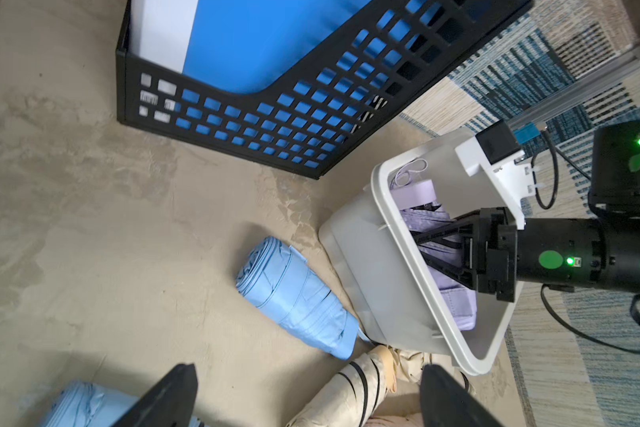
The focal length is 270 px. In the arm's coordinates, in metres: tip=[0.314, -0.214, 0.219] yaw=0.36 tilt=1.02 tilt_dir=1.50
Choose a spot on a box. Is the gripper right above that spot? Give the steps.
Box: pixel (354, 259)
Where the gripper would land: (189, 363)
Error right in the image ≈ 0.162 m
Error up in the image ≈ 0.106 m
Image right, in the arm's axes = (cos(yaw), sin(yaw)) = (cos(0.36), sin(0.36)) = (0.936, 0.352)
Image up, in the arm's axes = (-sin(yaw), cos(yaw)) = (-0.352, 0.936)
Move = error right × image right + error up × image up = 0.162 × (0.936, 0.352) + 0.106 × (-0.352, 0.936) = (0.114, 0.156) m
New position = tip + move = (0.314, -0.214) + (0.114, 0.156) = (0.428, -0.058) m
Length of the move = √(0.114² + 0.156²) = 0.193 m
Lined up (within 0.02 m)? 0.193 ≥ 0.02, so no
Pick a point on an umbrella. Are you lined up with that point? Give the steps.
Umbrella: pixel (457, 299)
Where the gripper would land: (189, 363)
Error right in the image ≈ 0.247 m
Error up in the image ≈ 0.057 m
Image right, in the arm's axes = (cos(yaw), sin(yaw)) = (cos(0.36), sin(0.36)) = (0.936, 0.352)
Image up, in the arm's axes = (-sin(yaw), cos(yaw)) = (-0.352, 0.936)
Move = error right × image right + error up × image up = 0.247 × (0.936, 0.352) + 0.057 × (-0.352, 0.936) = (0.211, 0.140) m
New position = tip + move = (0.314, -0.214) + (0.211, 0.140) = (0.525, -0.074) m
Length of the move = √(0.211² + 0.140²) = 0.253 m
Lined up (within 0.02 m)? 0.253 ≥ 0.02, so no
